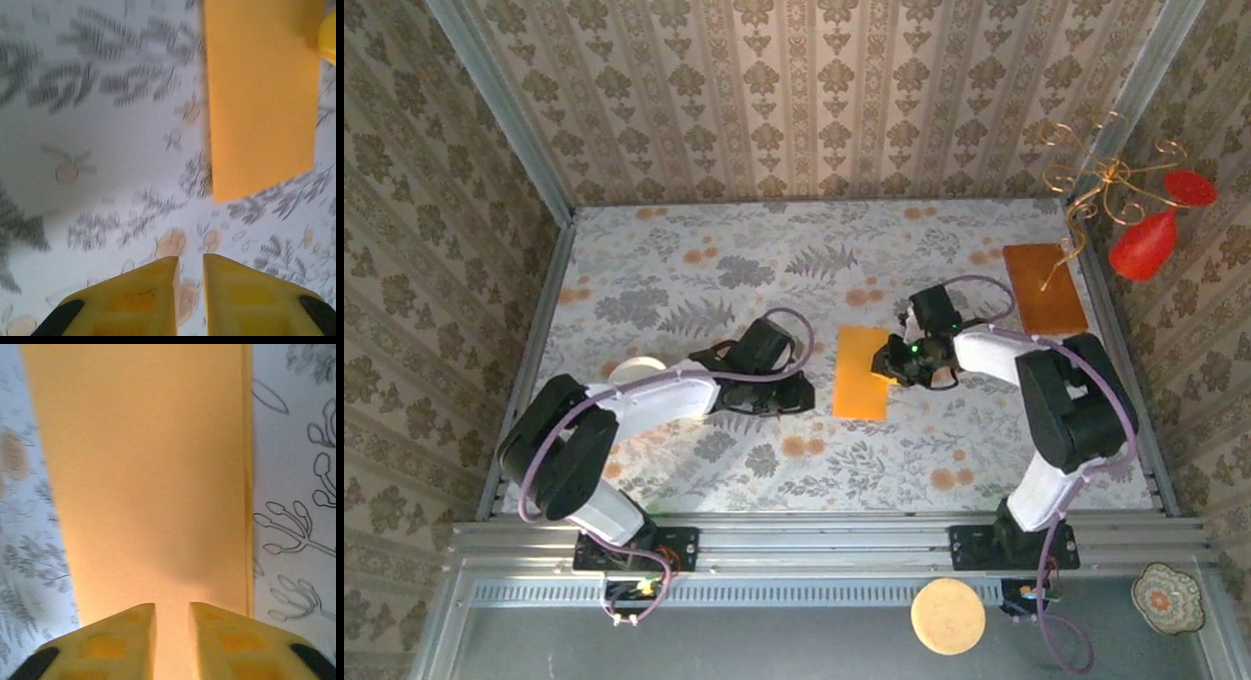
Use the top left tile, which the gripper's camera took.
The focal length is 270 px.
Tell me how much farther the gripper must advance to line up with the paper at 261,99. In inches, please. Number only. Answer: 3.6
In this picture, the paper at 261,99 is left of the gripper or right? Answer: right
